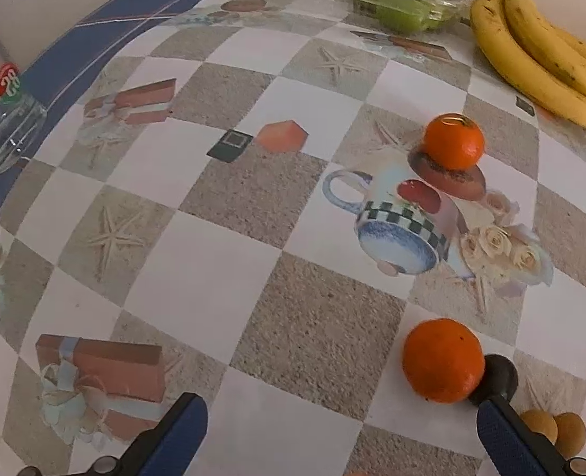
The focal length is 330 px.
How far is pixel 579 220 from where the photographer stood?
0.555 feet

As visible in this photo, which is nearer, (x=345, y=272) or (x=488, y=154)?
(x=345, y=272)

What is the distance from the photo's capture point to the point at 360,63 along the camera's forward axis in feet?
0.755

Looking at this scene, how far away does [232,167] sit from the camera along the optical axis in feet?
0.621

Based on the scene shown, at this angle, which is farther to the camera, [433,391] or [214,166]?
[214,166]

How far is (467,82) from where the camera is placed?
0.743 feet

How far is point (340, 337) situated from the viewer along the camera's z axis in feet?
0.472

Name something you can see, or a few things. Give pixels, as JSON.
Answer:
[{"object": "clear bag", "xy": [398, 0]}]

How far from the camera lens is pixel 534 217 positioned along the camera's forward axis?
0.559 feet

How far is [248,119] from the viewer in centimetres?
20.6

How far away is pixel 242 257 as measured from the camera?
0.164 metres

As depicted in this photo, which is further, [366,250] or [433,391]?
[366,250]

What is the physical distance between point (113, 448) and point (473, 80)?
0.361 m

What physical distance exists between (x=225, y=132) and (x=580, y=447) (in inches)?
11.06

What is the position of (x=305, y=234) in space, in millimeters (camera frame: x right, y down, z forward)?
(7, -2, 168)

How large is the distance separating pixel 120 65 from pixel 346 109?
0.727ft

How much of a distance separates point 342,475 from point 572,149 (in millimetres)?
304

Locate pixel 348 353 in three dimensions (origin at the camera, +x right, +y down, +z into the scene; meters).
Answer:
(0.025, 0.053, 0.140)
